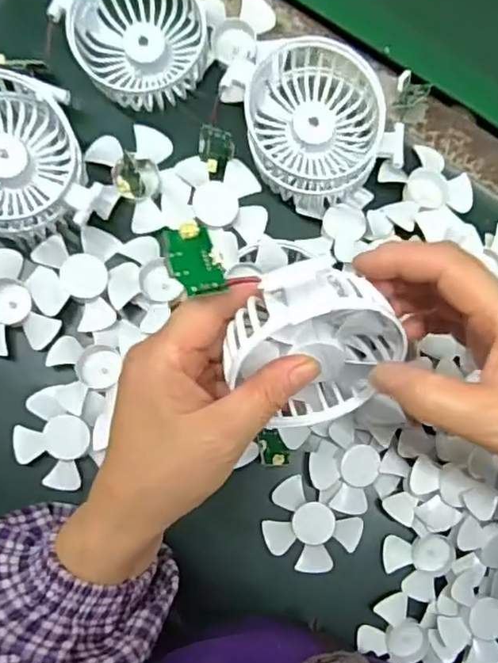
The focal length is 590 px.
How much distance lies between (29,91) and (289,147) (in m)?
0.168

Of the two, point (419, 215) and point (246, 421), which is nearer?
point (246, 421)

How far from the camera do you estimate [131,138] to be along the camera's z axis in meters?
0.474

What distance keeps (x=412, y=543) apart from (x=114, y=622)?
224mm

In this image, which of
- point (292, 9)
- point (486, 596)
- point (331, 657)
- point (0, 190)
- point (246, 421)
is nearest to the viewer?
point (246, 421)

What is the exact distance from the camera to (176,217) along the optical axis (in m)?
0.457

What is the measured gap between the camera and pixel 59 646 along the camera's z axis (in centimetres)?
27.3

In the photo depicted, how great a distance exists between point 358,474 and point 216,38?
1.067 feet

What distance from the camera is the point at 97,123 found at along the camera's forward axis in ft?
1.593

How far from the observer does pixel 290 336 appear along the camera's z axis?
0.284m

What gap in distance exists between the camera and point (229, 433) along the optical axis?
268 millimetres

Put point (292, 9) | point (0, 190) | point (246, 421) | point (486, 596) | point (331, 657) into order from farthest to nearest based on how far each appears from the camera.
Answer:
point (292, 9) > point (0, 190) > point (486, 596) > point (331, 657) > point (246, 421)

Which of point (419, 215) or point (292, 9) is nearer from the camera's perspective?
point (419, 215)

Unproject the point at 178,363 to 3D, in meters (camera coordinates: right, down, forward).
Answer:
(-0.030, 0.016, 0.273)

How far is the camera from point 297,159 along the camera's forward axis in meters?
0.442

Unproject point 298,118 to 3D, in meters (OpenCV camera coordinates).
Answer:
(0.037, -0.136, 0.435)

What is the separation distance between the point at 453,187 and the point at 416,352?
0.128 metres

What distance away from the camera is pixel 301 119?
434 mm

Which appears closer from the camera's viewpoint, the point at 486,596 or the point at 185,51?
the point at 486,596

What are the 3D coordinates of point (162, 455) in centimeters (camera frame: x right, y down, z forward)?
(-3.7, 5.6, 26.5)

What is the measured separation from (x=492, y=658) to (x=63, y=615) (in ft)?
0.979

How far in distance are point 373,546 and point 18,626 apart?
243 millimetres

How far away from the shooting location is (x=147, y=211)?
0.458m
